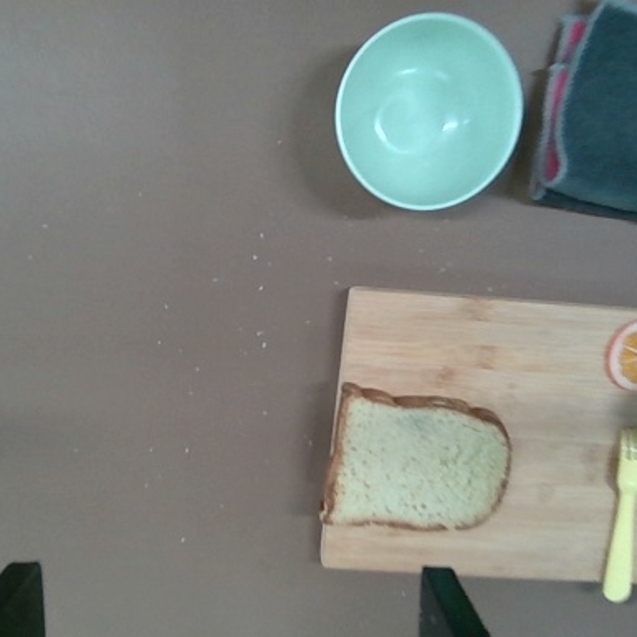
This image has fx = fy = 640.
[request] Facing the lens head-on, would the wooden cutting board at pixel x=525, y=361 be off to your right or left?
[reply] Left
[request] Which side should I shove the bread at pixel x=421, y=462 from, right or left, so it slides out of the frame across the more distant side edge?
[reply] Right
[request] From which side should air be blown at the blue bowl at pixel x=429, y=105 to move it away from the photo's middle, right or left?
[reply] Left
